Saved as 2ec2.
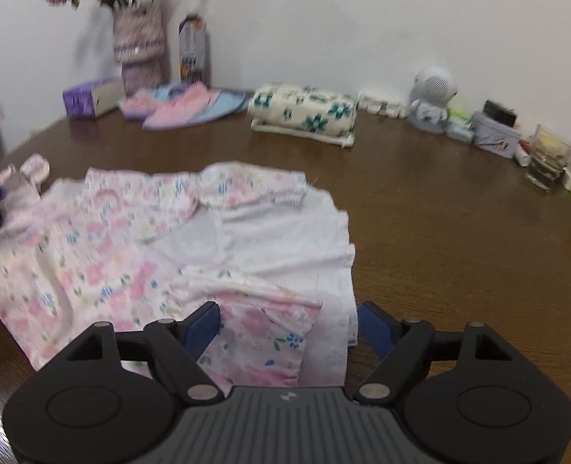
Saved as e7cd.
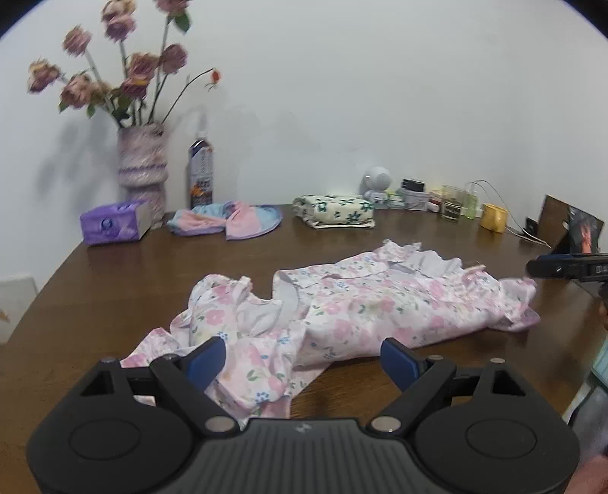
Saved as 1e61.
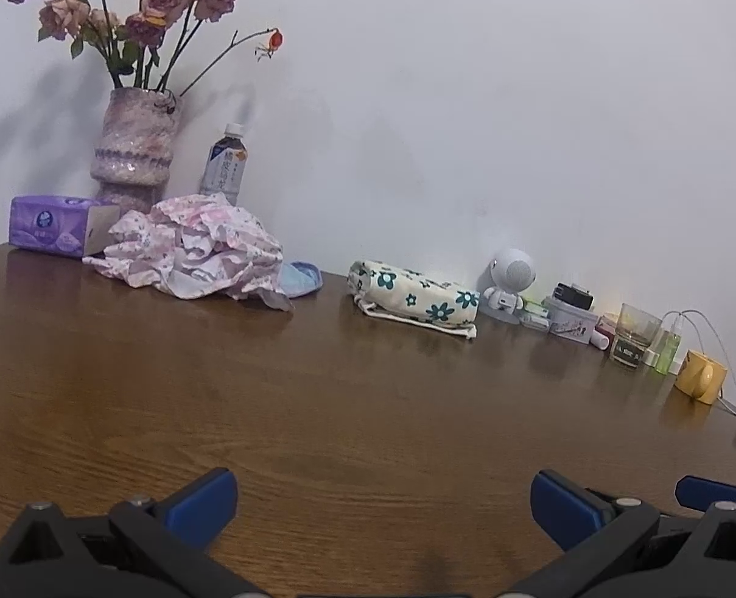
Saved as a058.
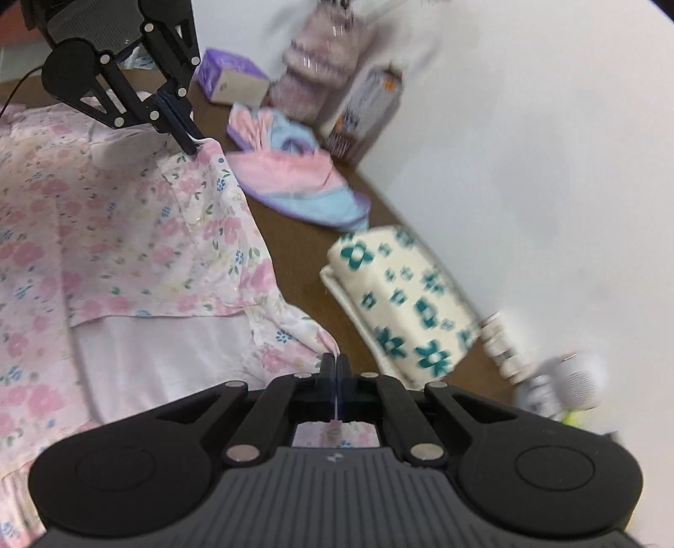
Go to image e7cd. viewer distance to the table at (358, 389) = 229 millimeters
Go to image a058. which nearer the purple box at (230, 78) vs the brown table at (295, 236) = The brown table
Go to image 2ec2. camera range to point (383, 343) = 102 millimeters
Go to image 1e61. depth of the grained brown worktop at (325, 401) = 308 millimeters
